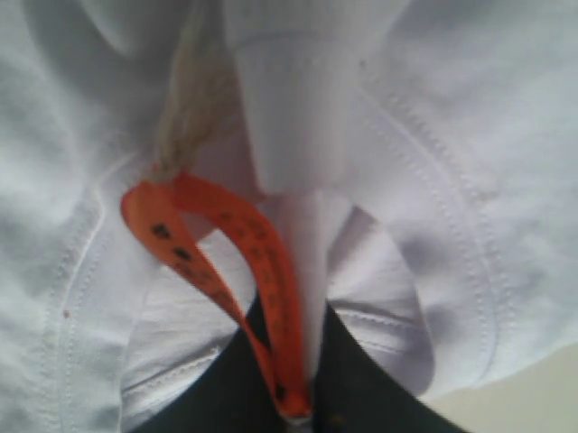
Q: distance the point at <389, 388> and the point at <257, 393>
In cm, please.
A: 2 centimeters.
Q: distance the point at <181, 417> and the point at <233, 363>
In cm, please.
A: 2 centimeters.
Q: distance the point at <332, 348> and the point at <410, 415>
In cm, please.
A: 2 centimeters.
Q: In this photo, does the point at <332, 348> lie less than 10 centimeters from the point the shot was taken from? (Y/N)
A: Y.
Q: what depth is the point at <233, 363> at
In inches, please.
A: 3 inches.
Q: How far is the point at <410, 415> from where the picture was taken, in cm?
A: 6 centimeters.
